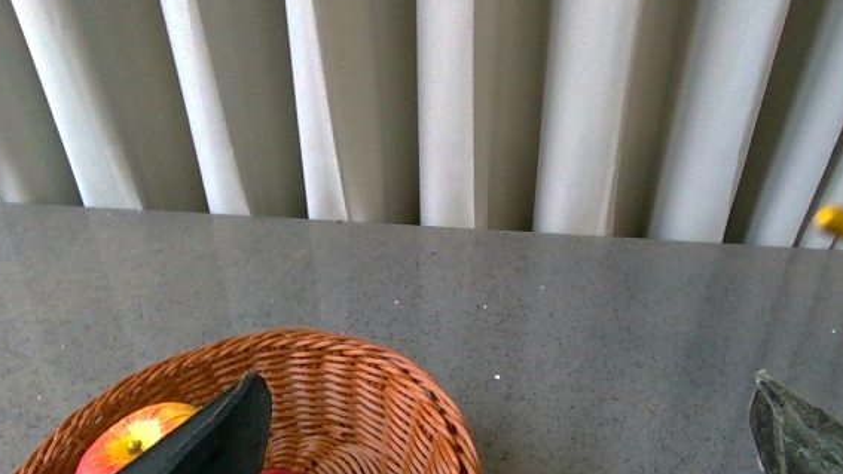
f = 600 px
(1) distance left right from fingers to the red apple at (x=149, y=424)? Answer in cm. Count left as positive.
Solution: +17.1
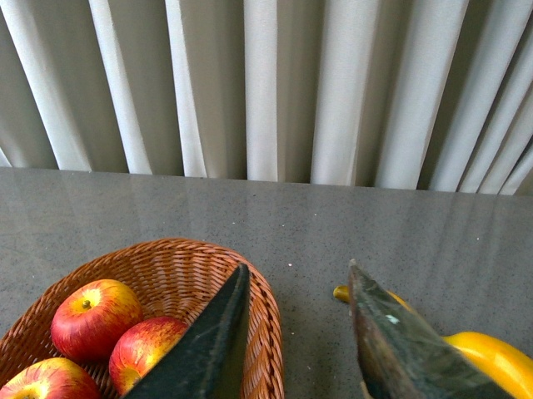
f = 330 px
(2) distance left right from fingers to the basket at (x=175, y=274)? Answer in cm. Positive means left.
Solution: +11.8
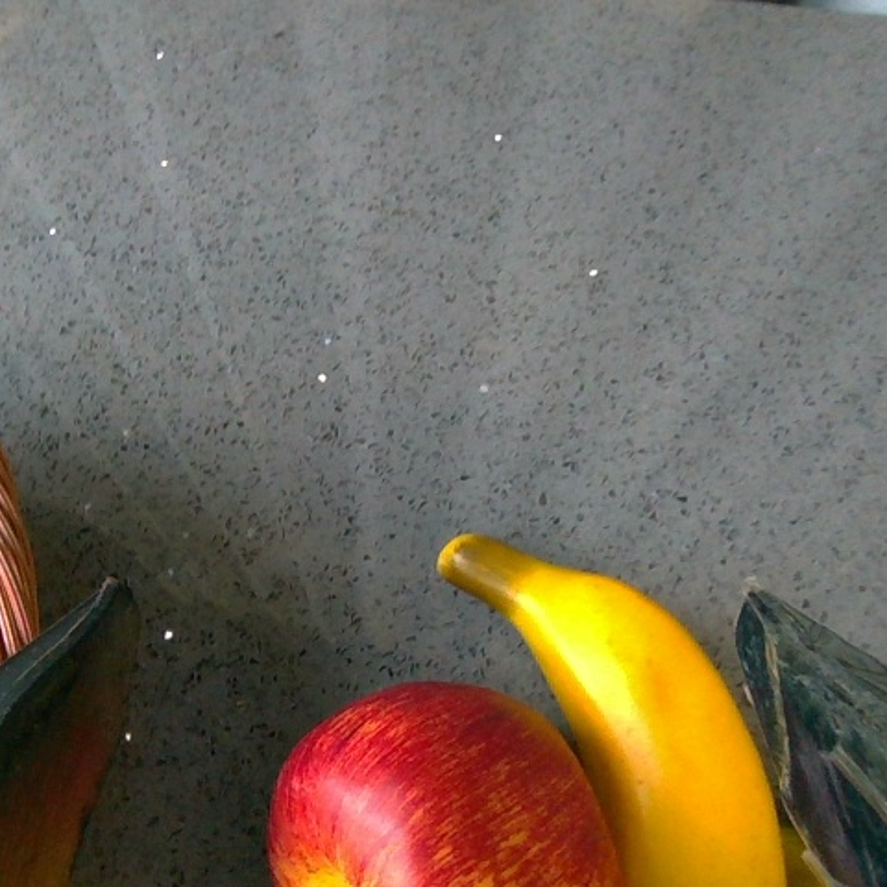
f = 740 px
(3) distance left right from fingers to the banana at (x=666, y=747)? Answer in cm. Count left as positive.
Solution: -6.3
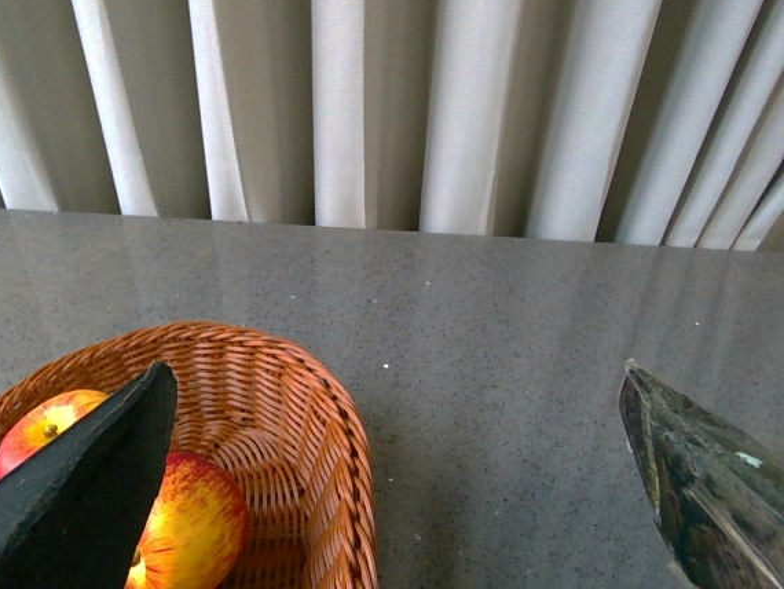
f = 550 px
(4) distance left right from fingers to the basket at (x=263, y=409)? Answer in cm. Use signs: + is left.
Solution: +6.5
